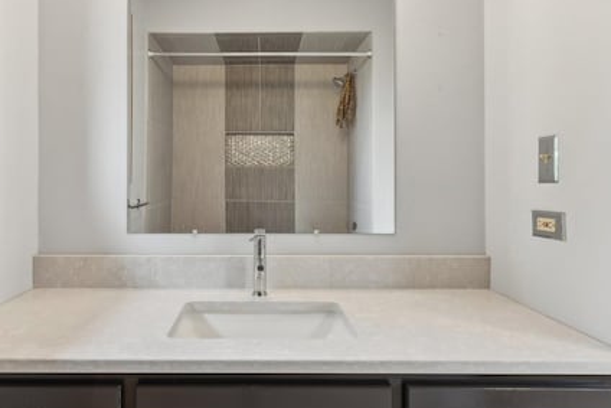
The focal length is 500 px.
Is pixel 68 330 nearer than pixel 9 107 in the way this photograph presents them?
Yes

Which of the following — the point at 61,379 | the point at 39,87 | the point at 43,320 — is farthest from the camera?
the point at 39,87

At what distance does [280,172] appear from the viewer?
1.75 m

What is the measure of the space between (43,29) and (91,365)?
124cm

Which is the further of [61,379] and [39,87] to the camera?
[39,87]

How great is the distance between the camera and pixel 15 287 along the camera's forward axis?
1521mm

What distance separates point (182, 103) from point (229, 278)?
638mm

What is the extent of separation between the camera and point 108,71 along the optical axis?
5.53ft

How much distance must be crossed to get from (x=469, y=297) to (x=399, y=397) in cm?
66

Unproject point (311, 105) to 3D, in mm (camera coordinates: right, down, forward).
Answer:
(19, -344, 1741)

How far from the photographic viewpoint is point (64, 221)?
5.54ft

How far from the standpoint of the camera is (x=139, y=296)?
1583 mm

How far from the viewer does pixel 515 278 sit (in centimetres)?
165

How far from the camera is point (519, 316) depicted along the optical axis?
146 cm

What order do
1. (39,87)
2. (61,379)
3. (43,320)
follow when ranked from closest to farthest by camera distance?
(61,379) < (43,320) < (39,87)

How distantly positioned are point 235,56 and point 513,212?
1046mm

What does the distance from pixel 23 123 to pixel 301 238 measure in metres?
1.03

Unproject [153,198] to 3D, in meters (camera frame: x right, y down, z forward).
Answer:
(-0.54, -0.02, 1.71)

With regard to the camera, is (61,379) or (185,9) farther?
(185,9)

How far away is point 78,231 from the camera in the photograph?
5.56 ft

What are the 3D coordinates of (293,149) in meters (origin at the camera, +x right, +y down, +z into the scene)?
(-0.05, -0.19, 1.75)

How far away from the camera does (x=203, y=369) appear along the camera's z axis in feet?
3.42

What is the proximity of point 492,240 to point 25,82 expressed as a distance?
5.49ft
